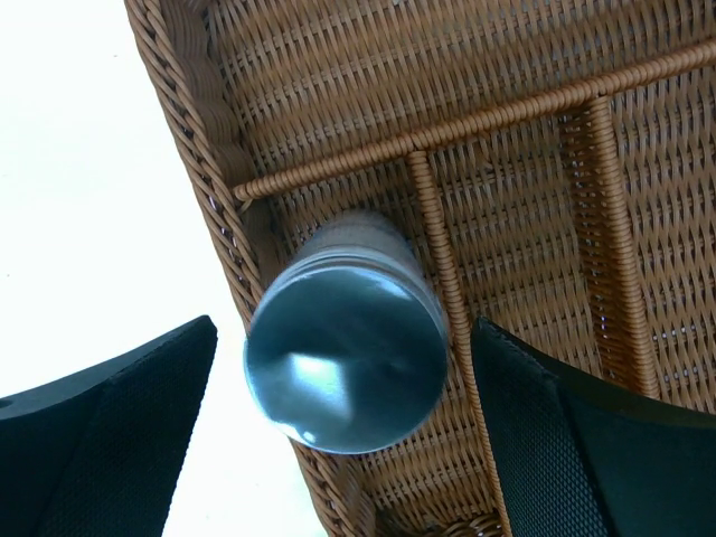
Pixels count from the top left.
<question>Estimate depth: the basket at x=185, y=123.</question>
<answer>203 millimeters</answer>
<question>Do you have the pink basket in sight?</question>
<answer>no</answer>
